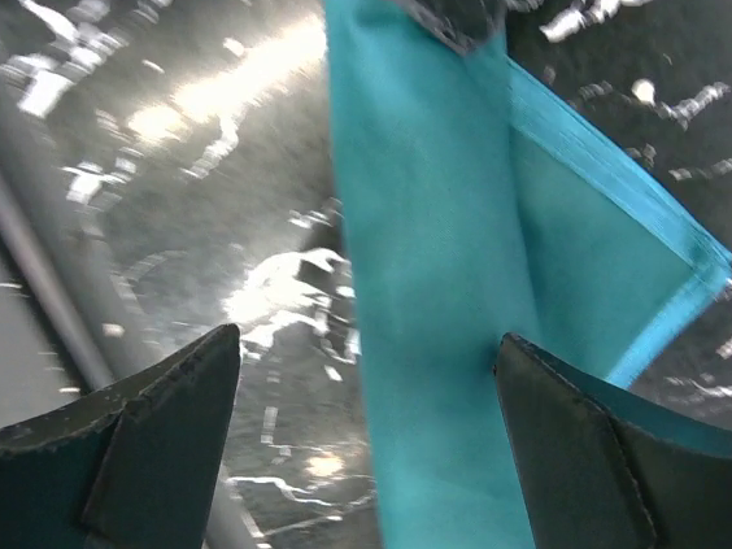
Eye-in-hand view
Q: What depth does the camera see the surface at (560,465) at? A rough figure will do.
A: It's 10 centimeters away.
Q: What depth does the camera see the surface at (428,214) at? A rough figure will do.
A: It's 15 centimeters away.
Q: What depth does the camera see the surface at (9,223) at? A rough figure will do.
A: It's 20 centimeters away.
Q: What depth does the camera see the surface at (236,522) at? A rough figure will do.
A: It's 22 centimeters away.
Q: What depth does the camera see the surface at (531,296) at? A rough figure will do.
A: It's 16 centimeters away.
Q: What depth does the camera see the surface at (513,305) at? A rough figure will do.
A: It's 15 centimeters away.
